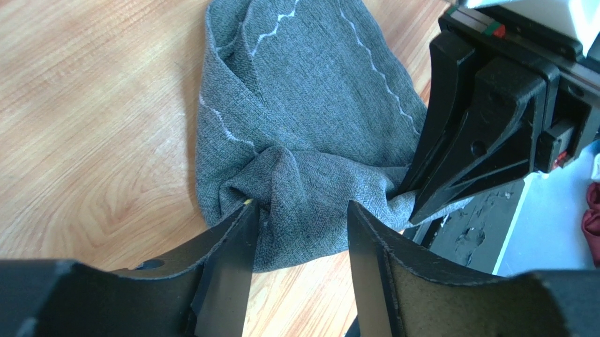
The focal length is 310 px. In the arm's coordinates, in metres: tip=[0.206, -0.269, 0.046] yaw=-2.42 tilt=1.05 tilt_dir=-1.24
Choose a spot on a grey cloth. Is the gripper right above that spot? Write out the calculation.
Grey cloth: pixel (311, 108)
Going straight down, the gripper lands at: (296, 209)
Offset right in the image ≈ 0.029 m
Offset up in the image ≈ 0.062 m
Image right, in the arm's axes = (cos(yaw), sin(yaw)) = (cos(-2.42), sin(-2.42)) = (-0.751, -0.661)
Image up, in the arm's axes = (-sin(yaw), cos(yaw)) = (0.661, -0.751)
Move = offset right × image right + offset up × image up = 0.029 × (-0.751, -0.661) + 0.062 × (0.661, -0.751) = (0.019, -0.066) m
New position = tip + move = (0.206, -0.269) + (0.019, -0.066) = (0.225, -0.335) m
Length of the move = √(0.019² + (-0.066)²) = 0.069 m
Lined up (within 0.02 m)? 0.069 ≥ 0.02, so no
